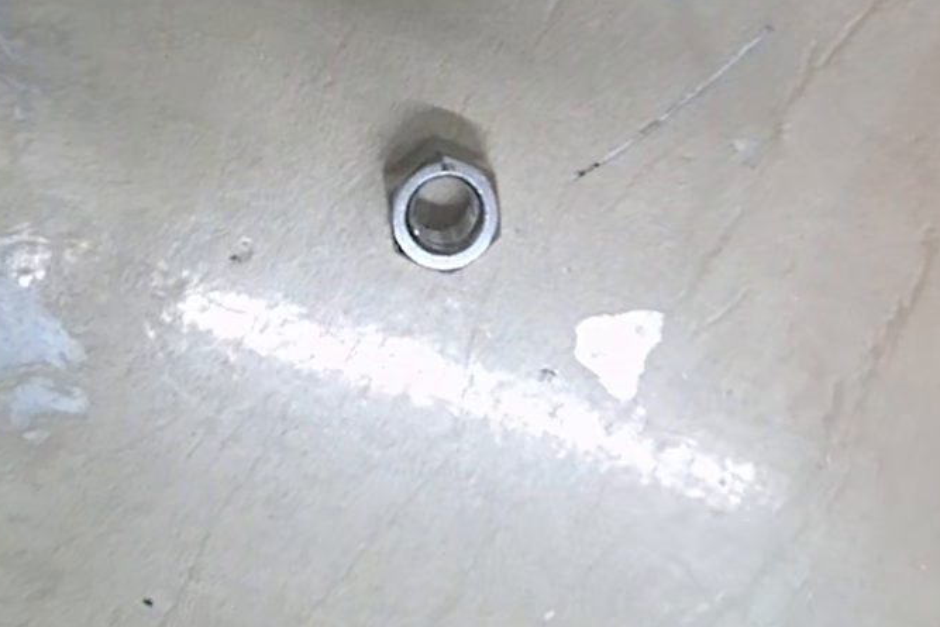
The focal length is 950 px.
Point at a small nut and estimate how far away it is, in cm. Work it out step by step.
Pixel: (446, 190)
Opposite edges: (391, 207), (498, 207)
Apparent span = 498 - 391 = 107 px
Real span ≈ 1.8 cm
Depth = focal length * real span / apparent span = 950 * 1.8 / 107 = 16.0 cm
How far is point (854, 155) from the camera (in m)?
0.170
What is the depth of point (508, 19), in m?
0.158
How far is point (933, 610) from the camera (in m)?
0.202
